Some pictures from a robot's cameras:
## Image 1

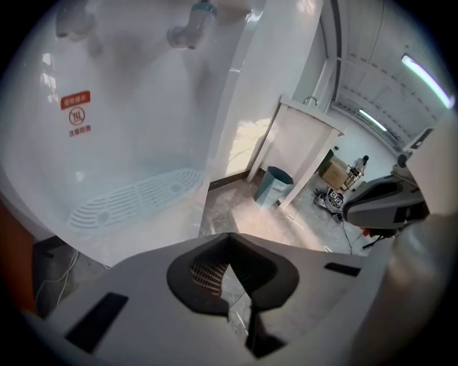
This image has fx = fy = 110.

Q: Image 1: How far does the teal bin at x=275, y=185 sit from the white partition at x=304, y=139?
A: 41.4 cm
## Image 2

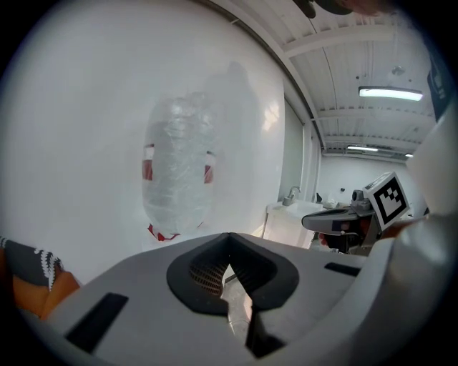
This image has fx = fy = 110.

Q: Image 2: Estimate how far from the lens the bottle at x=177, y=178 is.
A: 27.4 cm
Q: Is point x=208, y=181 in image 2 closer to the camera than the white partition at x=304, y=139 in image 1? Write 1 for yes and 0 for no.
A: 1
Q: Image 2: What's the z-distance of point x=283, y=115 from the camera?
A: 113.7 cm
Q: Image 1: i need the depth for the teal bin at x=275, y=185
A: 69.9 cm
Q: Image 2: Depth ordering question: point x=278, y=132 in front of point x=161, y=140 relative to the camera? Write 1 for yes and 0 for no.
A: 0
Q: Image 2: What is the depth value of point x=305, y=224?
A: 18.0 cm
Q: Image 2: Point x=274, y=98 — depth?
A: 96.9 cm
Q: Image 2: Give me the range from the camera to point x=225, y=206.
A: 71.4 cm
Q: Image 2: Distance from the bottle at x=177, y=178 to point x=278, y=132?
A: 118.9 cm
